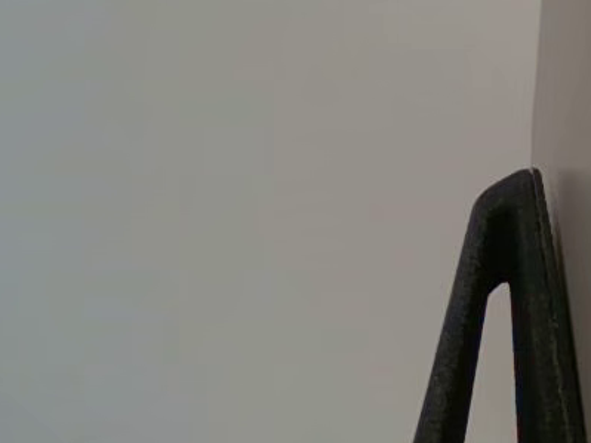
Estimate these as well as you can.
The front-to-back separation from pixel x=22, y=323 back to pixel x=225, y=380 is 10.3 centimetres.
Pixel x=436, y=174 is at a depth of 55.0 centimetres.
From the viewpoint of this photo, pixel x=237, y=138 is 41.4 centimetres away.
